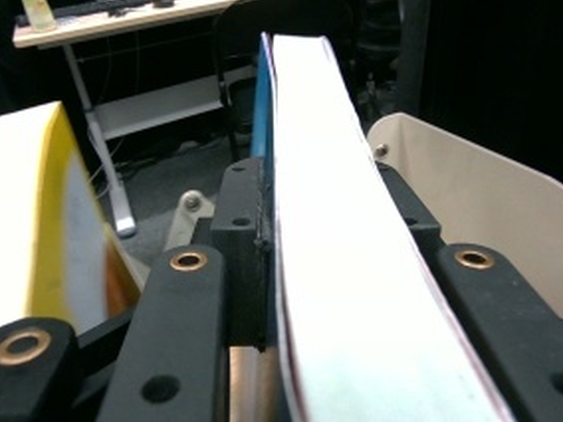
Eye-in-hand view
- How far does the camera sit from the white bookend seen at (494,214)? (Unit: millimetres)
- The camera is 211 millimetres from the white bookend seen at (494,214).
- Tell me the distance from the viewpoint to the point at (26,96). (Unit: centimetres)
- Roughly 140.5 centimetres.
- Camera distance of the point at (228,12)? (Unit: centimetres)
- Roughly 116.7 centimetres from the viewpoint.
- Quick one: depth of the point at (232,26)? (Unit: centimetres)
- The depth is 119.9 centimetres.
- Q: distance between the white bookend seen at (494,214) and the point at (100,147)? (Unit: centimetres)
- About 176.9 centimetres.
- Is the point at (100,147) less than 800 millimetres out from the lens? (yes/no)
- no
